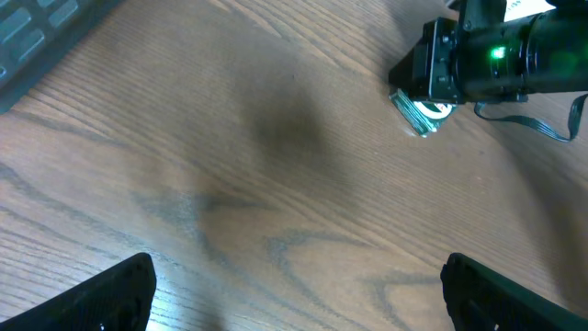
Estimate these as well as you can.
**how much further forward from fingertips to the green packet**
About 250 millimeters.

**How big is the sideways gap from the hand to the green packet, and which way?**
It comes to 143 millimeters to the right.

